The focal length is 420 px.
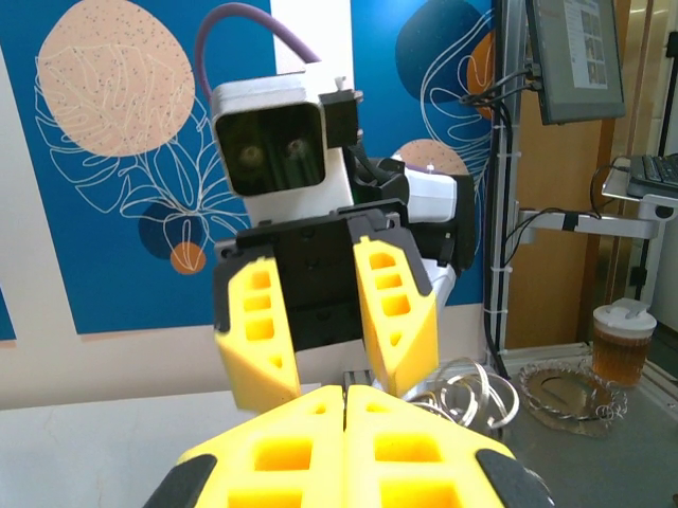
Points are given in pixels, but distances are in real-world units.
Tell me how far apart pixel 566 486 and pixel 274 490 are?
0.634 metres

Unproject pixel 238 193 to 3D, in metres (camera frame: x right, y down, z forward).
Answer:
(-0.042, -0.025, 0.174)

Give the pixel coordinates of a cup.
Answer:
(620, 339)

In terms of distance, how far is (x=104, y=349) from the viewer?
0.786 metres

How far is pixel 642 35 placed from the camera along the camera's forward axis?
2.807 feet

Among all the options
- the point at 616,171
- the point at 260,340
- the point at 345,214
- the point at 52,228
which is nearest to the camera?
the point at 260,340

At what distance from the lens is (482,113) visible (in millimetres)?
704

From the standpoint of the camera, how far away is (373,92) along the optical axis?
682mm

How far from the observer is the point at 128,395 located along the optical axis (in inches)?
32.10

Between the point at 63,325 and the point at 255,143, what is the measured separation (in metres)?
0.797

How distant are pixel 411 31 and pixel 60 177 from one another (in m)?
0.625

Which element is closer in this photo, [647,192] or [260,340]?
[260,340]

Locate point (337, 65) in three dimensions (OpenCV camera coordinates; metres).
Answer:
(-0.004, -0.303, 0.667)

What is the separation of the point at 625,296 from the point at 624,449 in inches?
21.35

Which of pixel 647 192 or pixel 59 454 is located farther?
pixel 59 454

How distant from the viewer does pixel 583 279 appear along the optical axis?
1.034 m

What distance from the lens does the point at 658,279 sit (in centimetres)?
246.8

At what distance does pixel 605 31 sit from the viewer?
0.676 meters
